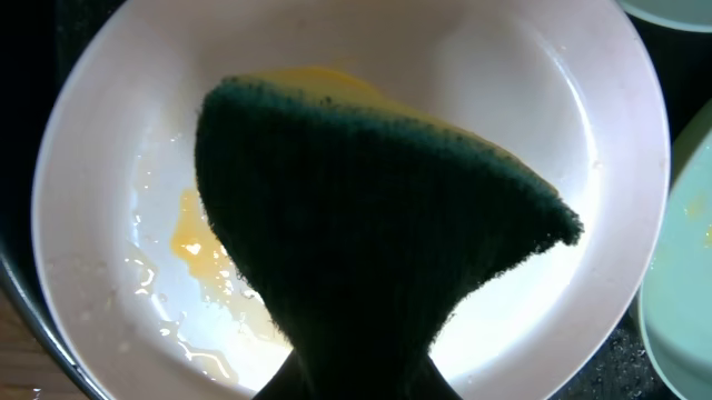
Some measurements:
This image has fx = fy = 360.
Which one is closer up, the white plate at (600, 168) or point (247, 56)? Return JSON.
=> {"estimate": "point (247, 56)"}
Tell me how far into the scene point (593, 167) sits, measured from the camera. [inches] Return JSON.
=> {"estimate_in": 5.2}
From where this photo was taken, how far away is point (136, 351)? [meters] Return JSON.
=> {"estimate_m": 0.129}
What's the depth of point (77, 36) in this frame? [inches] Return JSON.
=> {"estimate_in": 3.7}
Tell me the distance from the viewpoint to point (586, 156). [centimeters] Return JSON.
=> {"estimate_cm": 13.1}
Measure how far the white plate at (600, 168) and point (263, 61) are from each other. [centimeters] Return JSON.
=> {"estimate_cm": 12.4}
